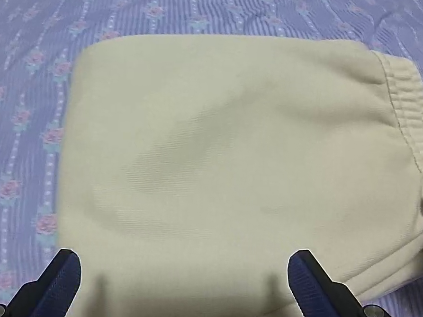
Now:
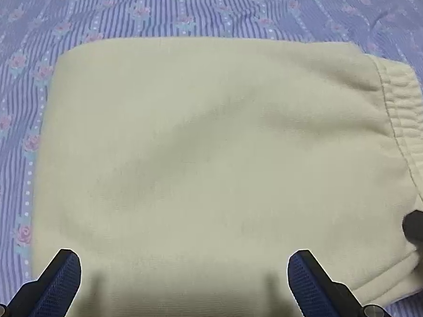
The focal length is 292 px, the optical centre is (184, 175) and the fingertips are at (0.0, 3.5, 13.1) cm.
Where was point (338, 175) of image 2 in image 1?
[347, 162]
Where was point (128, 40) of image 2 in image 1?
[145, 37]
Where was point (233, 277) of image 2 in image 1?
[246, 260]
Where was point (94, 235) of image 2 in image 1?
[117, 222]
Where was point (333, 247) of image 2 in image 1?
[344, 228]
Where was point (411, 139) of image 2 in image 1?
[415, 129]
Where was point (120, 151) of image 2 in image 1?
[141, 141]
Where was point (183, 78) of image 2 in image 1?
[199, 73]
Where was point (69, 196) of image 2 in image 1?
[93, 183]
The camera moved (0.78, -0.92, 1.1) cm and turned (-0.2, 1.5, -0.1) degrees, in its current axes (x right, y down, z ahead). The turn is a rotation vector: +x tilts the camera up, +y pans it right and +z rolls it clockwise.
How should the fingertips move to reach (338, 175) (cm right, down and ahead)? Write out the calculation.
Match in image 1: (347, 162)
Lens distortion: too large to triangulate
Depth by eye ≈ 17.1 cm
Right of the camera ≈ 10.1 cm
Down from the camera ≈ 0.0 cm
Offset = (right, down, depth) − fingertips = (10.1, 0.0, 17.1) − (0.0, 3.5, 13.1) = (10.1, -3.5, 4.0) cm
Between the fingers? no
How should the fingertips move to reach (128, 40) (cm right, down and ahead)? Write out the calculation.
Match in image 1: (145, 37)
Lens distortion: too large to triangulate
Depth by eye ≈ 21.1 cm
Right of the camera ≈ -4.4 cm
Down from the camera ≈ -10.7 cm
Offset = (right, down, depth) − fingertips = (-4.4, -10.7, 21.1) − (0.0, 3.5, 13.1) = (-4.4, -14.2, 8.0) cm
Between the fingers? no
